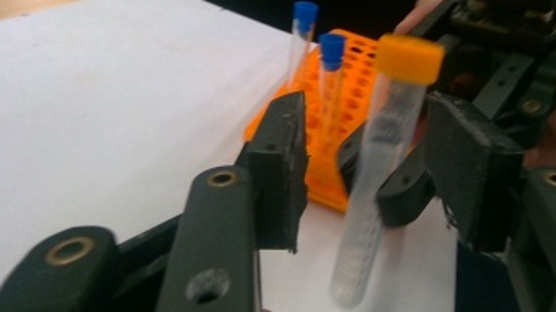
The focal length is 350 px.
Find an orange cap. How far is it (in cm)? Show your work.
Pixel: (408, 57)
Endpoints: (377, 52), (439, 65)
Apparent size = √((439 - 377)² + (65 - 52)²) = 63 px
True size ≈ 2.0 cm
Depth = focal length · true size / apparent size = 350 · 2.0 / 63 = 11.1 cm
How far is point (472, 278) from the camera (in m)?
0.25
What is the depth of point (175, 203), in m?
0.24
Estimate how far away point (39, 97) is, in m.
0.29
